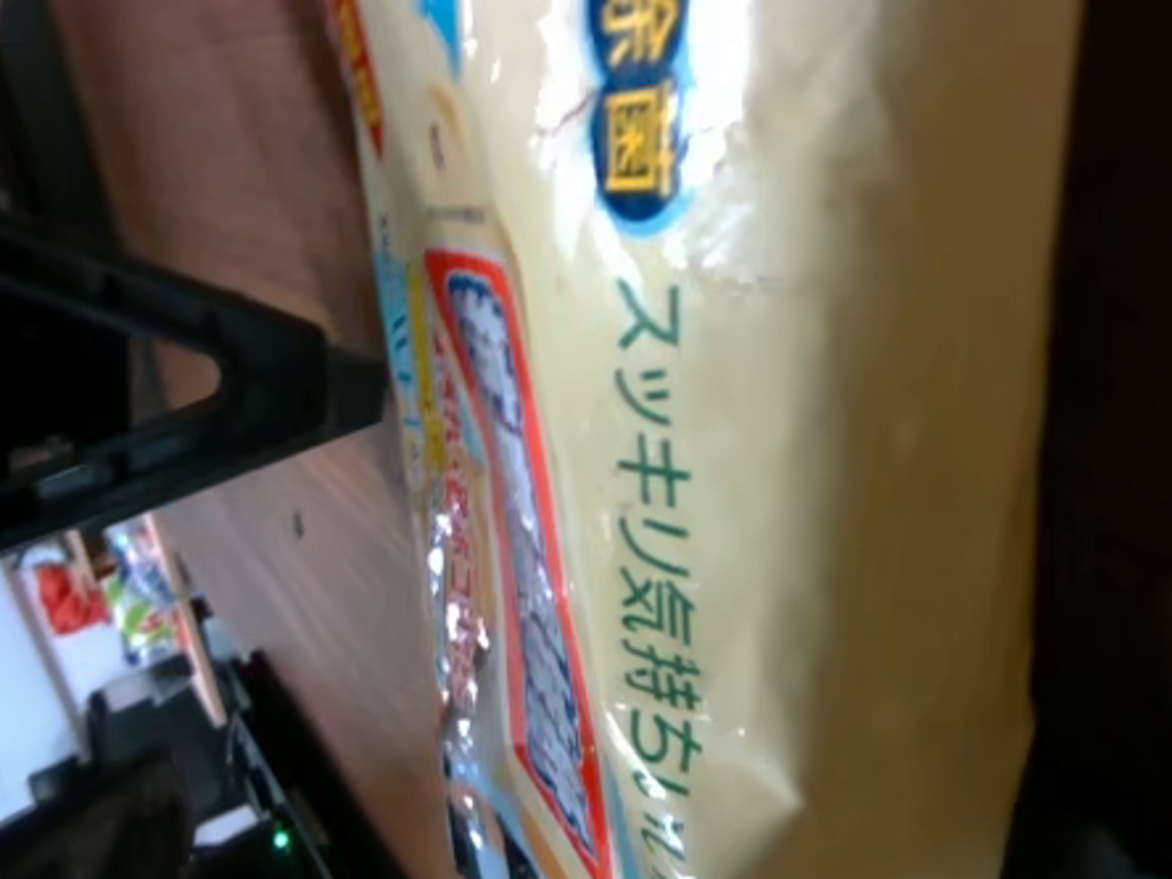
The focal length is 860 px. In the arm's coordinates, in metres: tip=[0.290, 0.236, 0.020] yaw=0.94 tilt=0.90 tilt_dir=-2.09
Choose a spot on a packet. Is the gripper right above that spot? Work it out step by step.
Packet: at (714, 196)
Spot straight below the gripper: (585, 786)
Gap right in the picture ≈ 0.014 m
Gap up in the picture ≈ 0.066 m
Picture right, in the arm's axes = (cos(yaw), sin(yaw)) = (cos(0.94), sin(0.94)) = (0.590, 0.808)
Picture up, in the arm's axes = (-sin(yaw), cos(yaw)) = (-0.808, 0.590)
Move = gap right · picture right + gap up · picture up = 0.014 · (0.590, 0.808) + 0.066 · (-0.808, 0.590) = (-0.045, 0.050) m
Goal = tip + move = (0.290, 0.236) + (-0.045, 0.050) = (0.245, 0.286) m
Distance to move = √((-0.045)² + 0.050²) = 0.067 m
Lined up (within 0.02 m)? 0.067 ≥ 0.02, so no
